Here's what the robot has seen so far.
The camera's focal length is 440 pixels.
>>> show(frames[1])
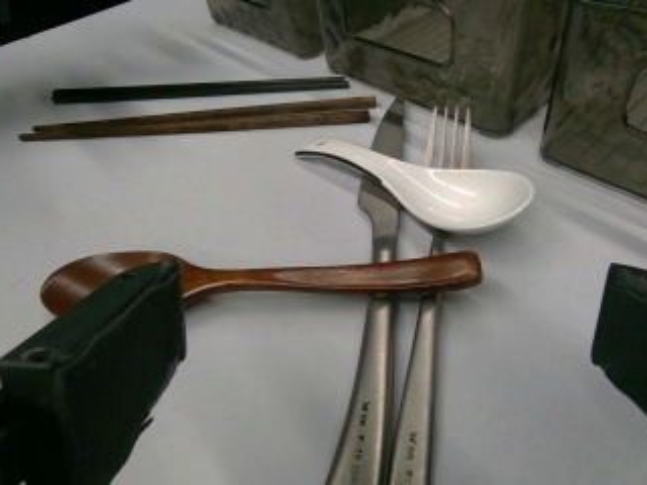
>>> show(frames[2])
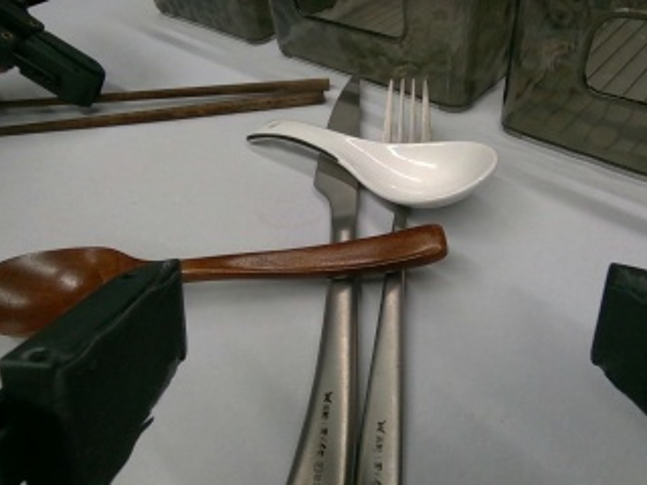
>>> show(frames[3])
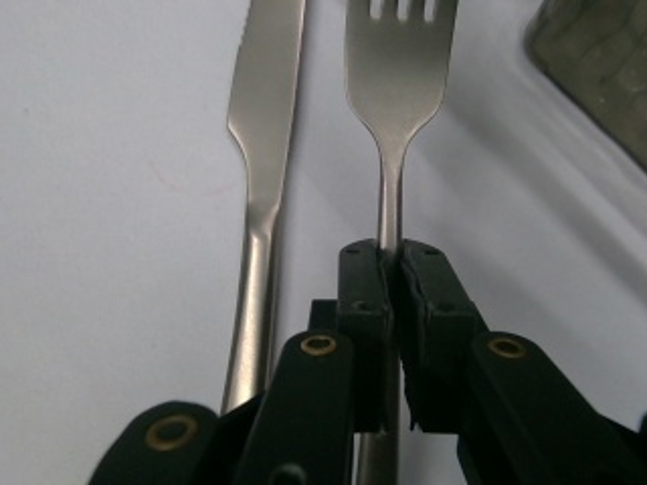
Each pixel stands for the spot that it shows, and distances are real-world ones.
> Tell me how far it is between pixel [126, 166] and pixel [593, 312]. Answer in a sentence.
That's roughly 15.0 cm.
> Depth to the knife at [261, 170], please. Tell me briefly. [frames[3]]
13.5 cm or so.
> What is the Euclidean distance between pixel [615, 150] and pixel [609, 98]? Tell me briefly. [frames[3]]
Straight line: 1.8 cm.
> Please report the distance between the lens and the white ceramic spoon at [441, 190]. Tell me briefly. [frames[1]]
Roughly 19.3 cm from the viewpoint.
